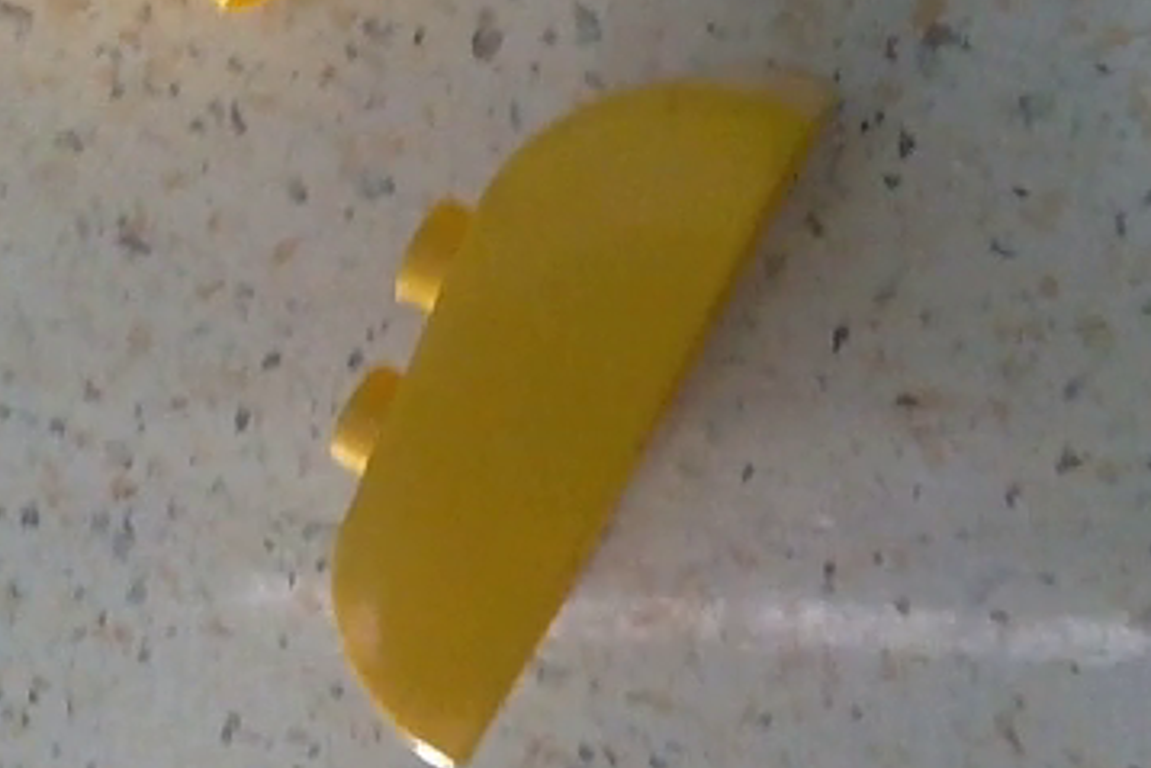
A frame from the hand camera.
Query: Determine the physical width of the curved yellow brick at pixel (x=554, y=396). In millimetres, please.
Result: 20 millimetres.
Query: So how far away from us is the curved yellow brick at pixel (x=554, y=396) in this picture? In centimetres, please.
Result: 9.8 centimetres.
